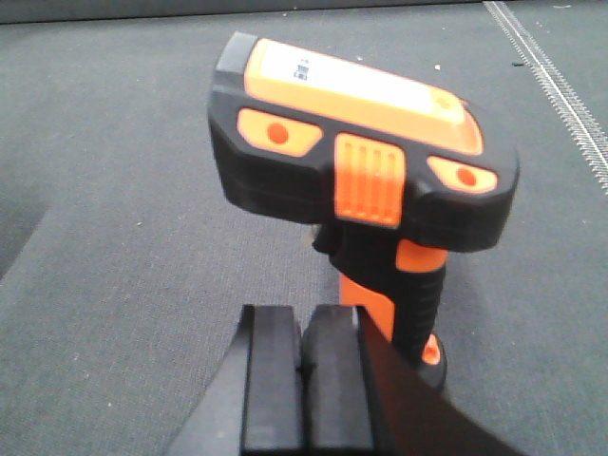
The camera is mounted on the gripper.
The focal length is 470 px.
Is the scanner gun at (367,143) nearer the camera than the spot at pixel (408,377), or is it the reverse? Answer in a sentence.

In the depth comparison of the scanner gun at (367,143) and the spot at pixel (408,377), the closer one is the spot at pixel (408,377).

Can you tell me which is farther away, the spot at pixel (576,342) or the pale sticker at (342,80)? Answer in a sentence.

Comparing how far the spot at pixel (576,342) and the pale sticker at (342,80) are from the camera, the farther is the spot at pixel (576,342).

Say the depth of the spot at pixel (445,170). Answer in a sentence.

The camera is separated from the spot at pixel (445,170) by 14.0 centimetres.

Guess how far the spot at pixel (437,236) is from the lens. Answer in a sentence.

The z-distance from the camera to the spot at pixel (437,236) is 14.3 centimetres.

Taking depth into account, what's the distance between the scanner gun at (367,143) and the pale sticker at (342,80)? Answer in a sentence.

Measured point to point, the scanner gun at (367,143) and the pale sticker at (342,80) are 2.7 centimetres apart.

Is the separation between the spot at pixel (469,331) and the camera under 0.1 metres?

no

